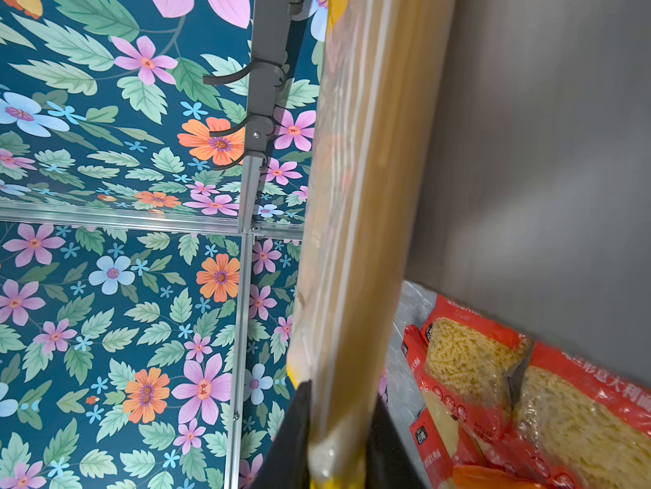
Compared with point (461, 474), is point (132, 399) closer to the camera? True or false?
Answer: False.
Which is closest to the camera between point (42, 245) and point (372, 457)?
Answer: Point (372, 457).
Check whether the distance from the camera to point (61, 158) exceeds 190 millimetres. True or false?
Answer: True.
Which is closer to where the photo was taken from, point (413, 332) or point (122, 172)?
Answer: Point (122, 172).
